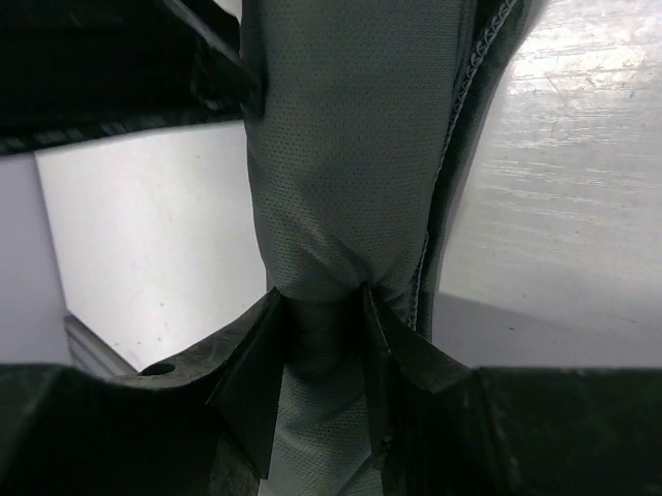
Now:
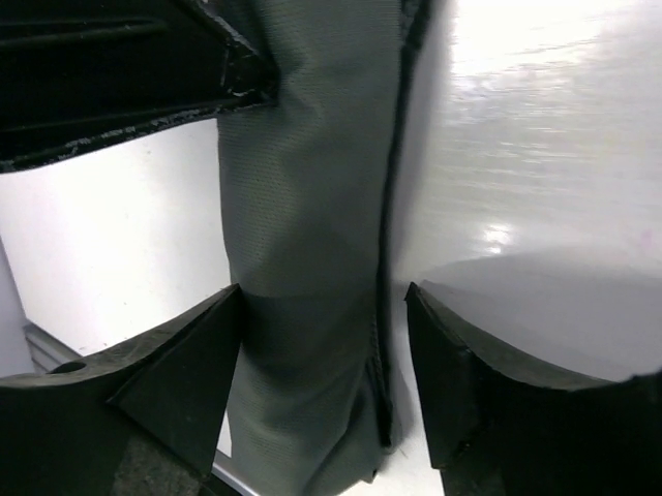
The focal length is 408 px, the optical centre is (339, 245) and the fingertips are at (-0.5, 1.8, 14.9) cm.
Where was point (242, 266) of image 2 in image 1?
[277, 267]
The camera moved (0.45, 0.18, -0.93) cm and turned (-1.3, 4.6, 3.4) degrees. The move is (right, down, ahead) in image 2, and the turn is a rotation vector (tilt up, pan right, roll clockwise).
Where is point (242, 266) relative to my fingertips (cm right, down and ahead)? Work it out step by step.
Same point in image 1: (277, 267)
Lens distortion: small
With the camera's turn undone = (277, 267) rotated by (1.3, -4.6, -3.4) degrees = (244, 263)
Parallax in y = 263 - 266 = -3 px, too small to triangulate
Estimated depth ≈ 13.8 cm
Right of the camera = (x - centre x) * depth / focal length = (242 - 339) * 13.8 / 408 = -3.3 cm
Down from the camera = (y - centre y) * depth / focal length = (266 - 245) * 13.8 / 408 = 0.7 cm
Offset = (right, down, depth) - fingertips = (-3.3, 0.7, 13.8) - (-0.5, 1.8, 14.9) = (-2.8, -1.1, -1.1) cm
Between the fingers? maybe
